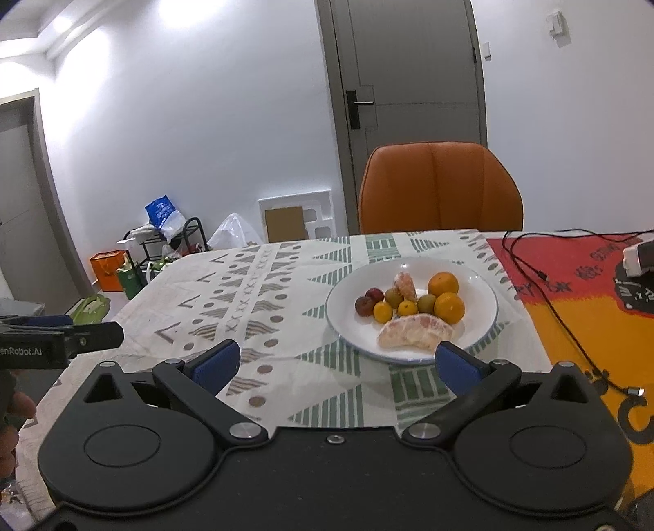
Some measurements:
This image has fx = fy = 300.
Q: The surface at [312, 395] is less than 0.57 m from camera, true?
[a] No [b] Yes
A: b
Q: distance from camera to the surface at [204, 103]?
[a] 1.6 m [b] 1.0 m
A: a
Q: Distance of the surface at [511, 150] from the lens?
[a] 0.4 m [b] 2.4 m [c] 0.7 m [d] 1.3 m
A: d
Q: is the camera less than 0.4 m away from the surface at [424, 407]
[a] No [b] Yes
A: b
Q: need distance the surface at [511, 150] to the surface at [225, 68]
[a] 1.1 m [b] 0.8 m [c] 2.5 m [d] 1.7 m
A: d
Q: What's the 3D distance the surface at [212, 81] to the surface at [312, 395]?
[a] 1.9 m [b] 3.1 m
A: a
